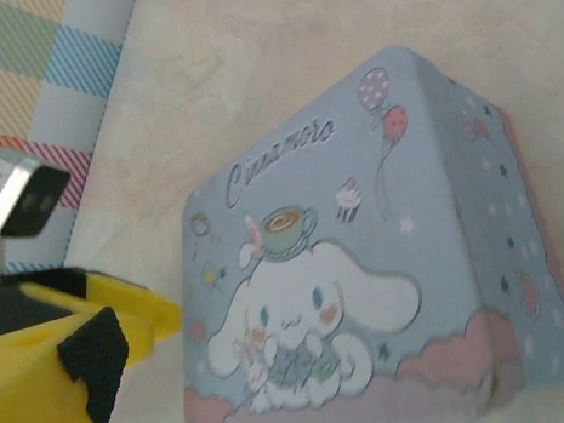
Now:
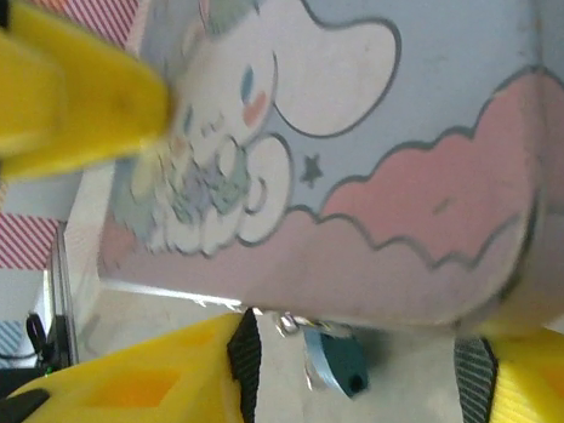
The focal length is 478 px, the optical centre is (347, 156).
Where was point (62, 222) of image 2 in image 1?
hidden
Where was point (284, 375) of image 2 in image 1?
out of view
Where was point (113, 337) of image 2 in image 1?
out of view
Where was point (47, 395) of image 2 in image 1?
on the gripper
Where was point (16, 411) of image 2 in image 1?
on the gripper
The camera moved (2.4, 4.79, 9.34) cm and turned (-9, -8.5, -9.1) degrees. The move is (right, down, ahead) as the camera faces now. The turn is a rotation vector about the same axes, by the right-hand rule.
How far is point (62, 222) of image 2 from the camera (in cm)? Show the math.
Same point in image 1: hidden, so can't triangulate
Depth by eye ≈ 70.7 cm
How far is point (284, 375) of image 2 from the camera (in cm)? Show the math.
Same point in image 1: out of view, so can't triangulate
Depth by eye ≈ 19.3 cm
